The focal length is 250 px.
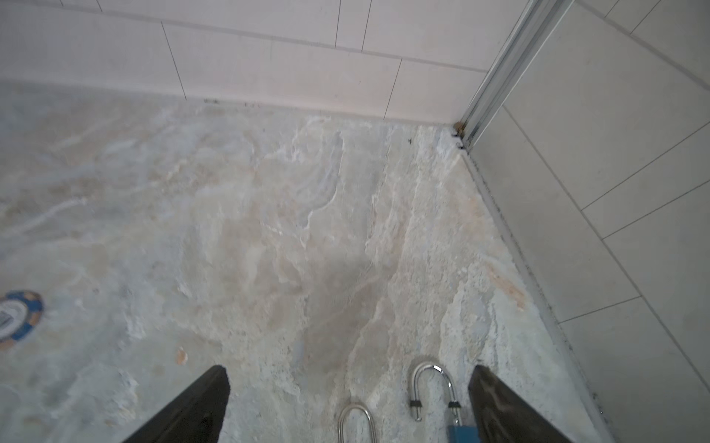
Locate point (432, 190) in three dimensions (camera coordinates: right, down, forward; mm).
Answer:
(119, -59, 330)

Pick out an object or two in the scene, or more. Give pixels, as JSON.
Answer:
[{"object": "blue-and-white chip", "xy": [17, 313]}]

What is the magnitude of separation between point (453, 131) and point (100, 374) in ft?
1.737

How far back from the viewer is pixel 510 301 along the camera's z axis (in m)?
0.263

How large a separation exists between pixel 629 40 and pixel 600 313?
26.2cm

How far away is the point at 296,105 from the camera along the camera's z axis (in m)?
0.396

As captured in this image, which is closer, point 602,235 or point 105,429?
point 105,429

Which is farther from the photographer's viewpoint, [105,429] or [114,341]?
[114,341]

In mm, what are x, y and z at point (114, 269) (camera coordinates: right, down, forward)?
(-196, 25, 214)

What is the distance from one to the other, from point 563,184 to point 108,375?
48.3 centimetres

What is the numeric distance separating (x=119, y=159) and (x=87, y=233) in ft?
0.301

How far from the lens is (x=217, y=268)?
230mm

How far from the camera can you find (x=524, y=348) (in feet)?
0.784

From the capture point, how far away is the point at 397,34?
1.098ft

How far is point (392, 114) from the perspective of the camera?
0.426 m

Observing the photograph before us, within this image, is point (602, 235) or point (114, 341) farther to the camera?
point (602, 235)

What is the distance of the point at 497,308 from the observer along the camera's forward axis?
0.843 feet

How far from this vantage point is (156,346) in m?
0.191
